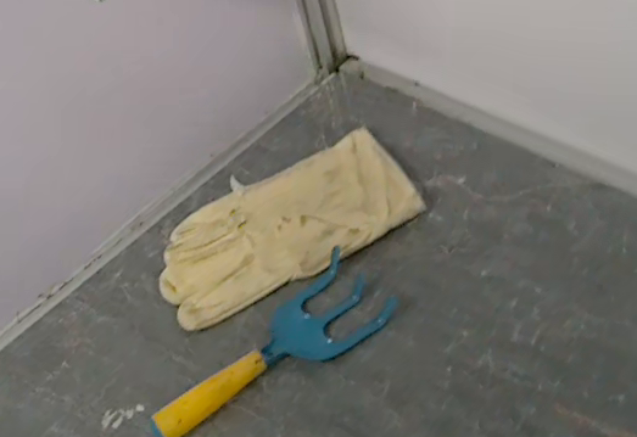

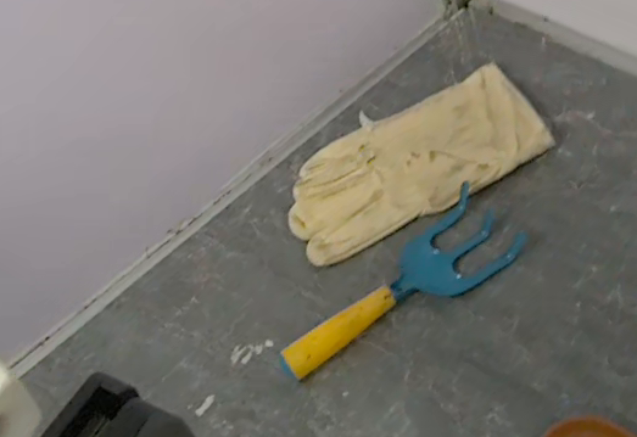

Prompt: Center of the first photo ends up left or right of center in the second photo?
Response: right

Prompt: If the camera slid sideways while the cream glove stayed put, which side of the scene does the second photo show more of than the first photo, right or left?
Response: left

